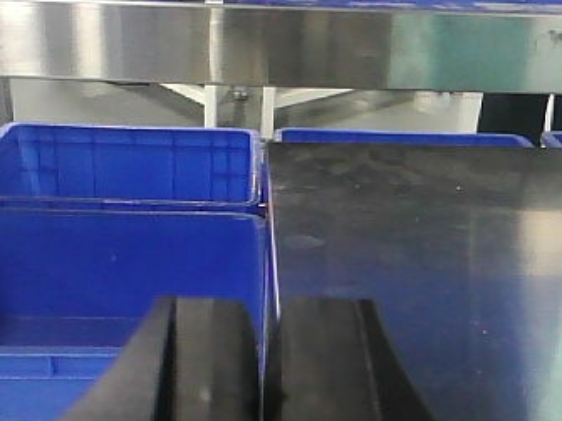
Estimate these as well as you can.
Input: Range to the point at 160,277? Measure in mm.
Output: Estimated at 1119 millimeters.
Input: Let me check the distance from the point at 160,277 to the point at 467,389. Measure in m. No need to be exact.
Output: The distance is about 0.80 meters.
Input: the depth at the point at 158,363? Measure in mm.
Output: Close to 98 millimeters.
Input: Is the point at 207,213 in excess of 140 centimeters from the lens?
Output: No
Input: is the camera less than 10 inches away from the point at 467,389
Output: No
